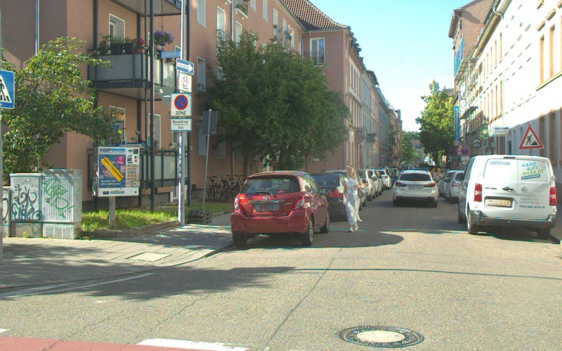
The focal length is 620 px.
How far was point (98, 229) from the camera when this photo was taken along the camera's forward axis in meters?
13.3

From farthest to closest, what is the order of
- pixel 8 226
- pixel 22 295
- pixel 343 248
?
1. pixel 8 226
2. pixel 343 248
3. pixel 22 295

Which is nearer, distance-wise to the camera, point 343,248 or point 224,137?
point 343,248

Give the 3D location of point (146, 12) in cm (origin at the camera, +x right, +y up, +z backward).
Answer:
(-458, 529, -2065)

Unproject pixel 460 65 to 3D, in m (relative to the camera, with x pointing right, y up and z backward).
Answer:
(16.99, 9.92, -58.34)

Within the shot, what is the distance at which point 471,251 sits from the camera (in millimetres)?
11680

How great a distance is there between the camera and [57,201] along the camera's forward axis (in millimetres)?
12824

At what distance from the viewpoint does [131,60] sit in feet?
57.5

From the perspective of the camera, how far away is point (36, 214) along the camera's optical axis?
12955mm

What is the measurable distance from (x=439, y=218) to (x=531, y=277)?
10389 millimetres

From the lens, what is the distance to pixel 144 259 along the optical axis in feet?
35.8

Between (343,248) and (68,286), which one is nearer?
(68,286)

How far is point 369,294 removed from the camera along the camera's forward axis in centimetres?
758

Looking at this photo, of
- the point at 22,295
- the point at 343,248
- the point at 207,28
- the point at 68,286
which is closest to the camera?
the point at 22,295

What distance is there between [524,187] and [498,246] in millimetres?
2260

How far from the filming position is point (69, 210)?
42.0 feet

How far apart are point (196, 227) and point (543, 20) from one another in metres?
19.7

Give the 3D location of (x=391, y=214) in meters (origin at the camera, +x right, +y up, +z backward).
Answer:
(3.69, -1.24, -20.67)

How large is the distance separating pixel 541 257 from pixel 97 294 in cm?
776

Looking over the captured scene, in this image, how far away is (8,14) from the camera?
17.2m

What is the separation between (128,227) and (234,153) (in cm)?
1847

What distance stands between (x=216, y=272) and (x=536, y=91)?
967 inches

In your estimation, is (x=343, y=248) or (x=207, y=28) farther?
(x=207, y=28)
